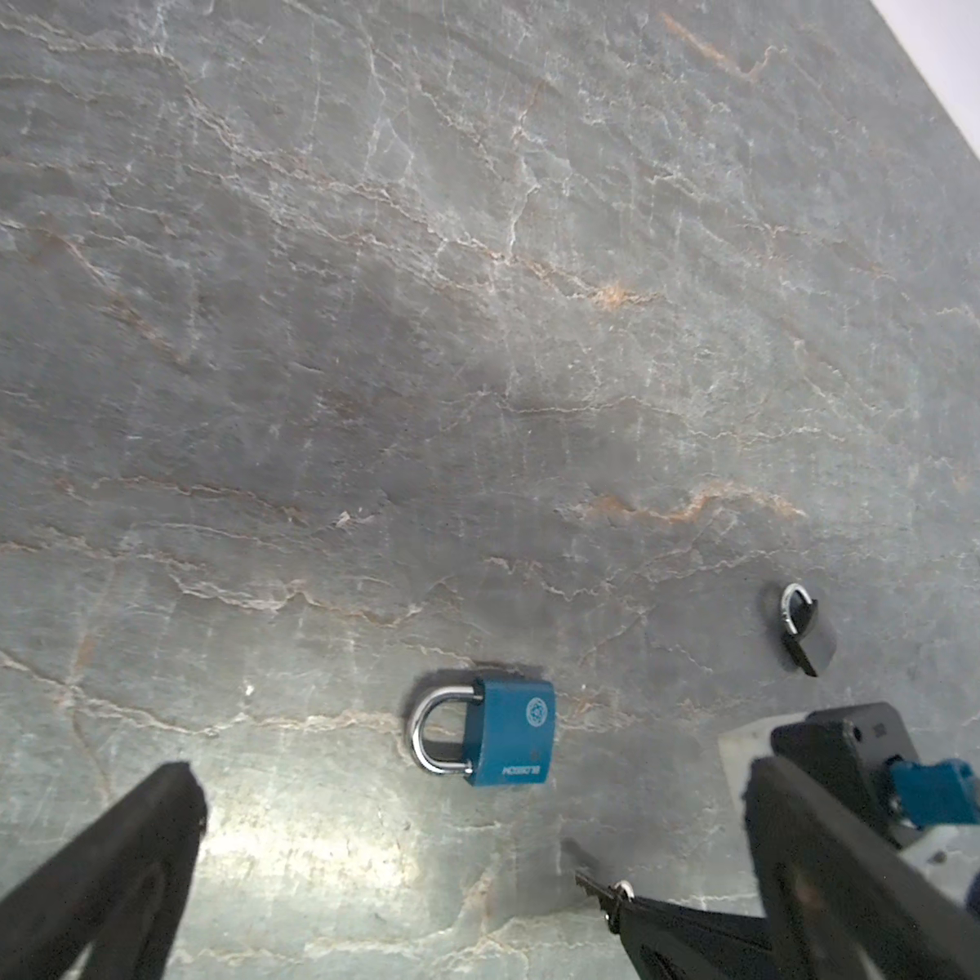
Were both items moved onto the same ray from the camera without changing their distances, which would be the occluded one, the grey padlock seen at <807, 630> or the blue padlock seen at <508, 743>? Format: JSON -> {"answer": "the grey padlock"}
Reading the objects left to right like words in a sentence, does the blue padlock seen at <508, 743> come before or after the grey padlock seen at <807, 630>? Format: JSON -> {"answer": "before"}
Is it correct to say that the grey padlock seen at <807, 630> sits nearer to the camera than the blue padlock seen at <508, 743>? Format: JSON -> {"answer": "no"}
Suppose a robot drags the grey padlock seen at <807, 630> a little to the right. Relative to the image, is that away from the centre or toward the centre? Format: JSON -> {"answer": "away from the centre"}
